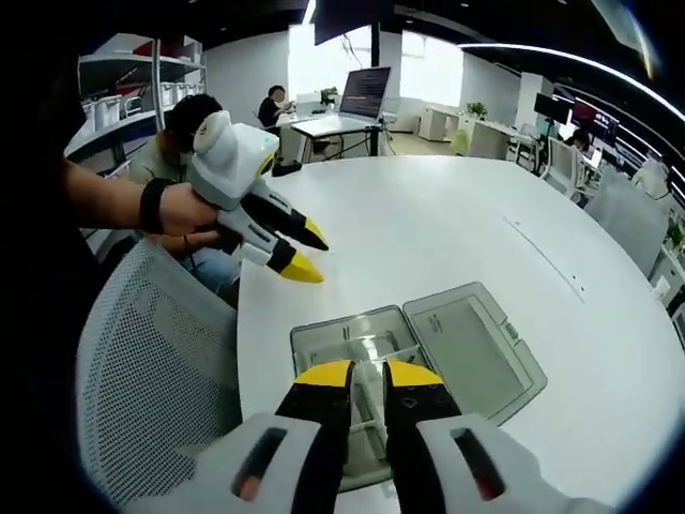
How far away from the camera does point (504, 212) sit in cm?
49.3

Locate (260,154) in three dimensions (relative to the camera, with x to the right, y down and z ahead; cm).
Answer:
(-8.3, -8.9, 16.0)

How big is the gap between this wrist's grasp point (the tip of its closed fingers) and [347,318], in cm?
10.1

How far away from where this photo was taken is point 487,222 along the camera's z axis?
0.452 meters

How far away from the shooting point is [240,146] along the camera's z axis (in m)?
0.145

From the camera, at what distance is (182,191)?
16.0cm

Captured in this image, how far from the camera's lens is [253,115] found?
3.320 meters

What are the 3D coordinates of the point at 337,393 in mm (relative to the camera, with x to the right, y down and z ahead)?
(-8, 47, 71)

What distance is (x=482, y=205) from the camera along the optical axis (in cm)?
51.1

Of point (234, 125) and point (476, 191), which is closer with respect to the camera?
point (234, 125)

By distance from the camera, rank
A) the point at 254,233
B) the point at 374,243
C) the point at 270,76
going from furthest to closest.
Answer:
the point at 270,76
the point at 374,243
the point at 254,233

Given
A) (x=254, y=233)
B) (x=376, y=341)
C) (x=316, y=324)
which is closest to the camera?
(x=254, y=233)

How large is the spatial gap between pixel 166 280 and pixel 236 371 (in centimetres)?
14.4

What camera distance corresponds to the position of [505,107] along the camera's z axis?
3946 mm

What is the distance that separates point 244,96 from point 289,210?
463.3cm

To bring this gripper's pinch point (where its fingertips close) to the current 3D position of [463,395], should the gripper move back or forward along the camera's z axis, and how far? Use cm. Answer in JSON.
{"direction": "forward", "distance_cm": 3.8}

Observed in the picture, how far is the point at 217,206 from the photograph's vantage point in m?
0.172

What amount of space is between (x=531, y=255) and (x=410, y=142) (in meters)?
4.210

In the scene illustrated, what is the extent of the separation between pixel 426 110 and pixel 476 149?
1.422 meters

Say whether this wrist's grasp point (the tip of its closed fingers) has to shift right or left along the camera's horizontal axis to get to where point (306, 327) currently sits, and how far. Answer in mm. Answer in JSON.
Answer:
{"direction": "left", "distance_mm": 65}

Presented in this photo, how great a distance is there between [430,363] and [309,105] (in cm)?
278.6

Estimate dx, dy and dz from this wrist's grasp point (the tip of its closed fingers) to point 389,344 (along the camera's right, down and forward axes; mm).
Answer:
(22, 40, 120)

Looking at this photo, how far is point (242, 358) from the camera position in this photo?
22.9 centimetres

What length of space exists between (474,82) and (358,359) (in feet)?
19.918

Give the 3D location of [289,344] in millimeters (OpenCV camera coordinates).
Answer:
(-84, 98, 247)

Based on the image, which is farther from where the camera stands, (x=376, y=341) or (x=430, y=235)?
(x=430, y=235)

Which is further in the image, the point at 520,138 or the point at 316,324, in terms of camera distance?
the point at 520,138
